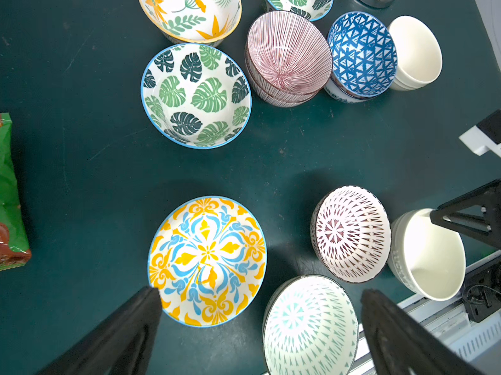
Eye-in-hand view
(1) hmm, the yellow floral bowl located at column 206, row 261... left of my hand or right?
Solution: From the hand's current position, the yellow floral bowl located at column 206, row 261 is to the left.
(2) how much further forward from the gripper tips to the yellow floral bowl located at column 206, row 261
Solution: The approach-axis offset between the TCP and the yellow floral bowl located at column 206, row 261 is 5 inches.
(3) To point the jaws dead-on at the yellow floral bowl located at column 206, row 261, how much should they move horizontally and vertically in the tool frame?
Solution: To line the gripper up with the yellow floral bowl located at column 206, row 261 in its own frame, it should move 3 inches left and 4 inches down.
